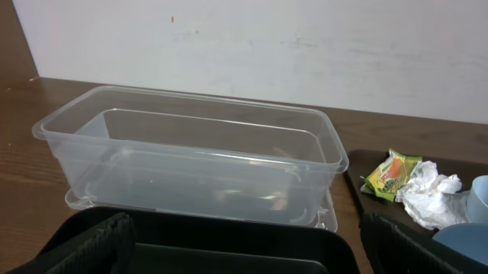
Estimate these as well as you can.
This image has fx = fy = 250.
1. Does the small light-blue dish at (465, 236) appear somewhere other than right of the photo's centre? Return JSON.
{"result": "no"}
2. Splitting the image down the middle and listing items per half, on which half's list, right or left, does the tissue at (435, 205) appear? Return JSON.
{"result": "right"}
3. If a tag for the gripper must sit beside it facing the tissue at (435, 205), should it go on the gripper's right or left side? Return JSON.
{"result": "right"}
